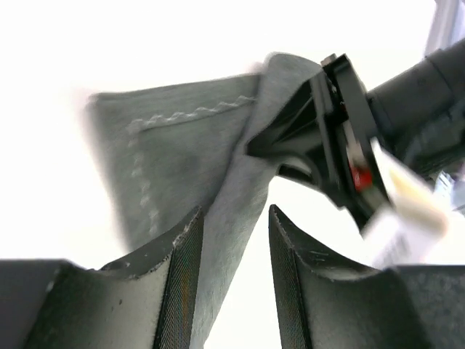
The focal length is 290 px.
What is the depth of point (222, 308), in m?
0.23
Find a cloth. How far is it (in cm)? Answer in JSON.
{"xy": [173, 141], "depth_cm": 22.7}
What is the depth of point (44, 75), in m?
0.19
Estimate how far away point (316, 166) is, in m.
0.17
